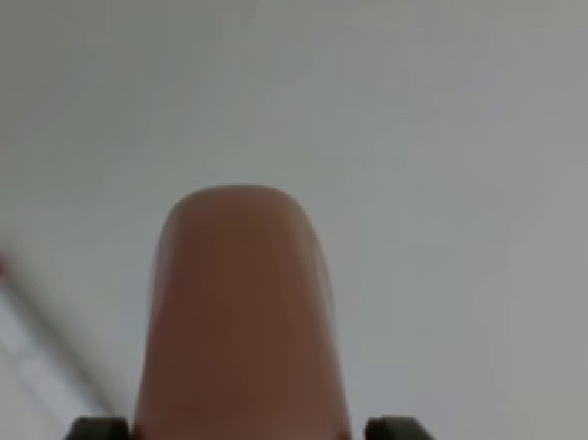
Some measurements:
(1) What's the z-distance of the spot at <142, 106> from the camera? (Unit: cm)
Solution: Somewhere near 28 centimetres.
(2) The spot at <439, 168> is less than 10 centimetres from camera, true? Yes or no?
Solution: No.
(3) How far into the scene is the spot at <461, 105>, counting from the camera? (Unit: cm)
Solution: The spot at <461, 105> sits about 29 centimetres away.
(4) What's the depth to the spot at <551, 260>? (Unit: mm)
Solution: The camera is 303 millimetres from the spot at <551, 260>.
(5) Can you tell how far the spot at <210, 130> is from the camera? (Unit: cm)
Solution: Depth: 28 centimetres.
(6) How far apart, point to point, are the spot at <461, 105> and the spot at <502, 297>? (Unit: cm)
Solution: Around 6 centimetres, point to point.
